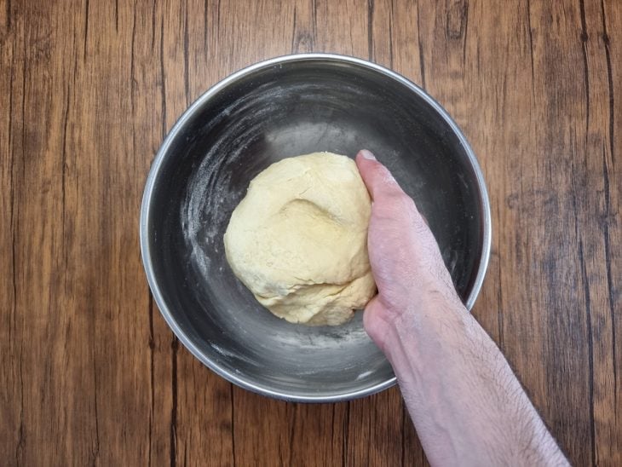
Estimate how far from the lens the raw dough at (304,239) is.
A) 411 mm
B) 1194 mm
C) 836 mm
D) 586 mm
D
From where this photo was taken, how far away is the metal mixing bowl at (261,141)?
A) 919 mm
B) 620 mm
B
How far away from the viewer does the surface at (222,394) sit?
A) 613 mm
B) 381 mm
C) 237 mm
D) 984 mm
A
how far away is the surface at (287,70) from the camera in this shot
A) 313 mm
B) 565 mm
C) 1021 mm
B
From this vantage point, how far off is the surface at (212,36)?
A) 621 mm
B) 269 mm
C) 409 mm
D) 177 mm
A
The surface at (249,86) is how far from the camera?
A) 923 mm
B) 566 mm
C) 348 mm
D) 213 mm
B
